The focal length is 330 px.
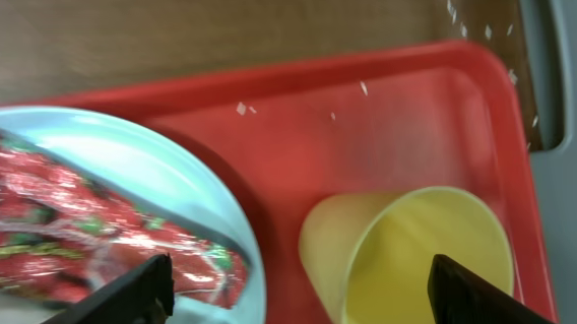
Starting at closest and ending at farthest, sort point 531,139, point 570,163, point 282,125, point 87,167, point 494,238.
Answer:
point 494,238 < point 87,167 < point 282,125 < point 570,163 < point 531,139

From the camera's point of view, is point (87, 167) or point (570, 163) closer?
point (87, 167)

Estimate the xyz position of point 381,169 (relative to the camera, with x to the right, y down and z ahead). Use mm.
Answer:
(59, 4, 208)

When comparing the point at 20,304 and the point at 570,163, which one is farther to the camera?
the point at 570,163

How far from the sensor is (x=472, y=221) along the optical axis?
134mm

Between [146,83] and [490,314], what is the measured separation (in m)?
0.160

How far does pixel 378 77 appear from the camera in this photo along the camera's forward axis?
0.206 meters

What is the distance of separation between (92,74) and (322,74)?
0.394ft

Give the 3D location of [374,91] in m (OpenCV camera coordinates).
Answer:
(0.054, -0.044, 0.206)

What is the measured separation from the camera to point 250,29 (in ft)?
0.620

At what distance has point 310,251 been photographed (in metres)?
0.161

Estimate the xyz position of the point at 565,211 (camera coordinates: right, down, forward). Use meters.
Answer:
(0.197, 0.035, 0.224)

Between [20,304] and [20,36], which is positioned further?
[20,36]

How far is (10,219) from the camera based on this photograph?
5.62 inches

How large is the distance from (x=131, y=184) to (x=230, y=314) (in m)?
0.084

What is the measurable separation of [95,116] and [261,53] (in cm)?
9.2

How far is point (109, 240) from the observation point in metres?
0.158

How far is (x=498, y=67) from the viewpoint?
21.8 centimetres

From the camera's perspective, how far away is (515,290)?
0.238 metres

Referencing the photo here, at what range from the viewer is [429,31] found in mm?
220

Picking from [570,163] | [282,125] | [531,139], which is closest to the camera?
[282,125]

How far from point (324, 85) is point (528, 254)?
194 millimetres

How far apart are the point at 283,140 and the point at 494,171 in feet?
0.520
